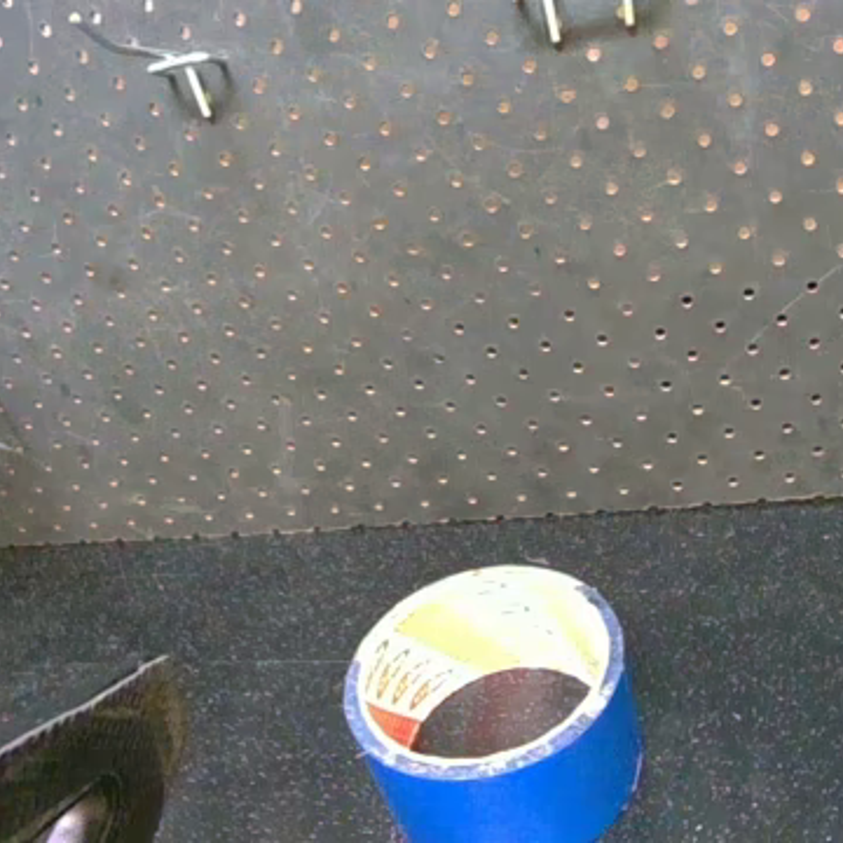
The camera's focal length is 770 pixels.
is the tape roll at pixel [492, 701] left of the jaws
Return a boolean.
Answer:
True
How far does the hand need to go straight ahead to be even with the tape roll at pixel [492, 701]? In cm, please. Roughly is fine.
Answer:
14 cm
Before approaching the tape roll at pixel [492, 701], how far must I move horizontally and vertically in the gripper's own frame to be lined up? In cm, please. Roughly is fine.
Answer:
2 cm left / 16 cm down
